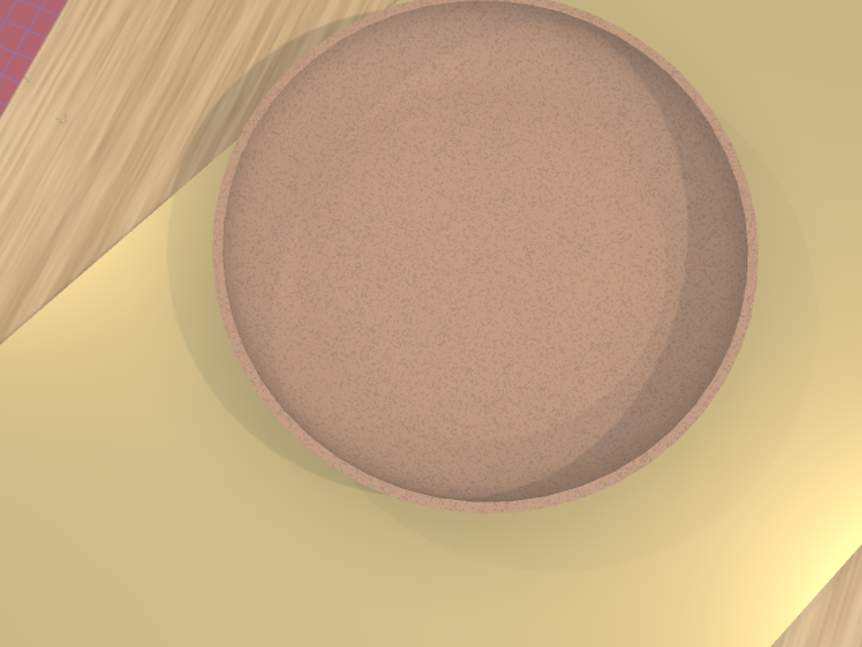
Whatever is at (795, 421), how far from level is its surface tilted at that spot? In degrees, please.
0
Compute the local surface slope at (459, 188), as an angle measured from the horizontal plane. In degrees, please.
0
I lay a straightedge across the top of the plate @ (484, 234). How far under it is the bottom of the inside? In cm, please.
2
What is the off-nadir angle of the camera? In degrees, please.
13
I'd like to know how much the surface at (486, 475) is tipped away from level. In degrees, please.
35
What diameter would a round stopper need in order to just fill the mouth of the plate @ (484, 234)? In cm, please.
18
